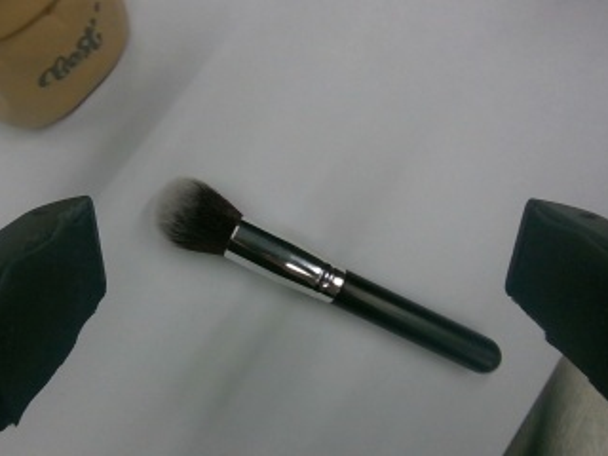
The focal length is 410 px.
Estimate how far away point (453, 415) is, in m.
0.185
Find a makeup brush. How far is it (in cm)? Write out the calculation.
Position in the image: (202, 223)
Endpoints: (159, 197), (479, 372)
Size in the image = √((479 − 159)² + (372 − 197)²) = 365 px
Physical size ≈ 15.8 cm
Distance from the camera = focal length × physical size ÷ size in the image = 410 × 15.8 ÷ 365 = 17.7 cm
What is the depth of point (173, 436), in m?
0.175
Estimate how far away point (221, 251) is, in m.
0.174
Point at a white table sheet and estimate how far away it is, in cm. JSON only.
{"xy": [379, 118], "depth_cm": 20.3}
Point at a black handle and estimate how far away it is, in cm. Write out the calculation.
Position in the image: (365, 299)
Endpoints: (343, 288), (499, 363)
Size in the image = √((499 − 343)² + (363 − 288)²) = 173 px
Physical size ≈ 7.5 cm
Distance from the camera = focal length × physical size ÷ size in the image = 410 × 7.5 ÷ 173 = 17.8 cm
